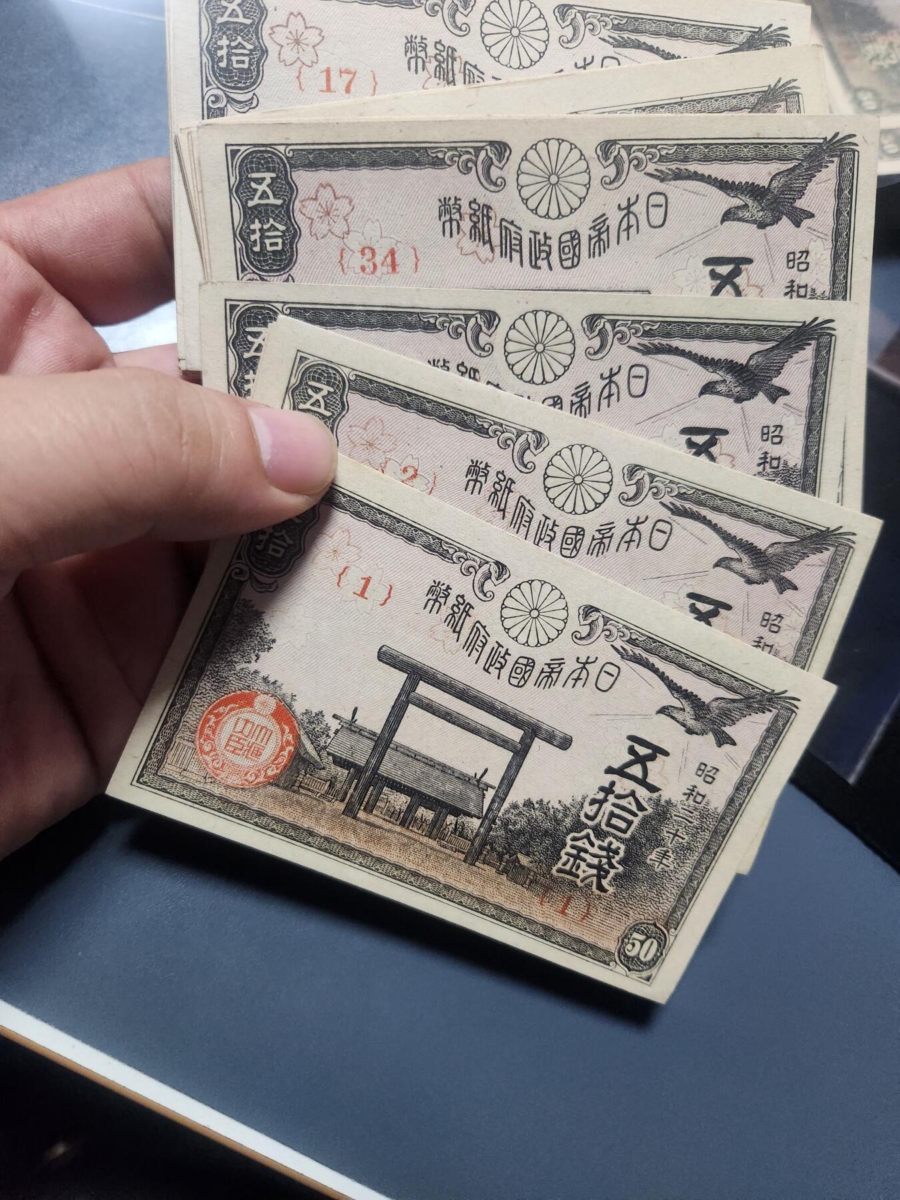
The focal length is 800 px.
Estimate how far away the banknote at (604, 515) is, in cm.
13.4
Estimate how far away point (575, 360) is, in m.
0.131
